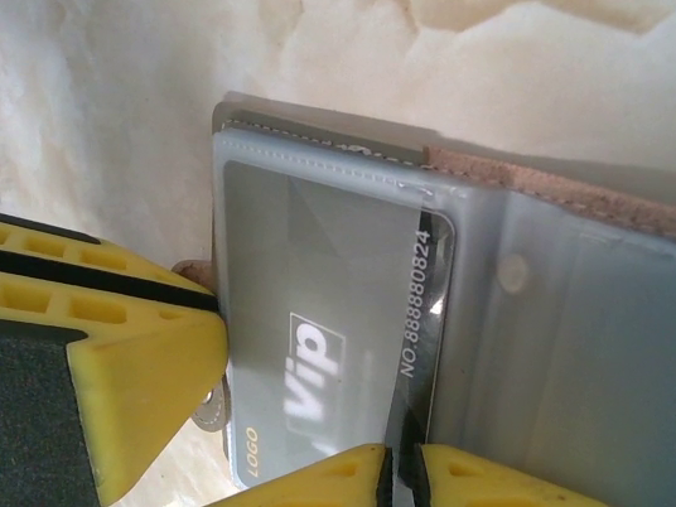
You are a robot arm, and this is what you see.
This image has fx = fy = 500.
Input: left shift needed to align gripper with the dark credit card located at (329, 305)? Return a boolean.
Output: true
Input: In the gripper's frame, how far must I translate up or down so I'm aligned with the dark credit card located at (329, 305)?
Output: up 1.1 inches
